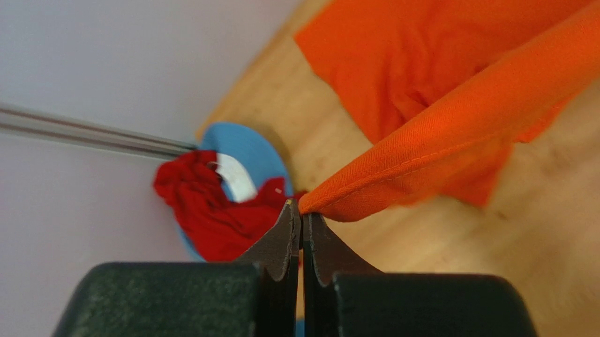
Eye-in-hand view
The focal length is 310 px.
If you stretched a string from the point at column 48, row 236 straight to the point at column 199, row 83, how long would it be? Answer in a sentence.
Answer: It's about 32.4 centimeters.
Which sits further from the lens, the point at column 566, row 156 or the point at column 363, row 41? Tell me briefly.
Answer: Probably the point at column 363, row 41.
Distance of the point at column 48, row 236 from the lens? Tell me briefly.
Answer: Maybe 37.9 centimeters.
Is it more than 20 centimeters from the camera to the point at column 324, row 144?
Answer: yep
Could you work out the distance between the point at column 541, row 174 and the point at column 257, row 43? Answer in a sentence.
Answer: I'd say 46.4 centimeters.
